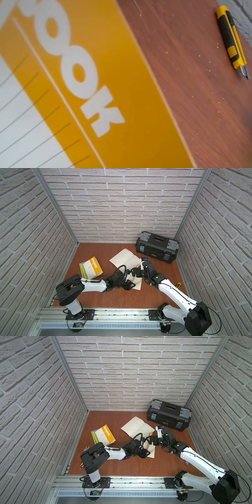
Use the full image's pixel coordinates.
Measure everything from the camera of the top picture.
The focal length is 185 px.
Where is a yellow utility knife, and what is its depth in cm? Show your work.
Position in the image: (231, 38)
Opposite edges: (220, 6), (242, 76)
Size in the image = √((242 − 220)² + (76 − 6)²) = 73 px
True size ≈ 13.9 cm
Distance from the camera = focal length × true size ÷ size in the image = 185 × 13.9 ÷ 73 = 35.2 cm
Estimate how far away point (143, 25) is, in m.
0.248
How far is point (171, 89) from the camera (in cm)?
23.4
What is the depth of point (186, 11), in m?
0.321
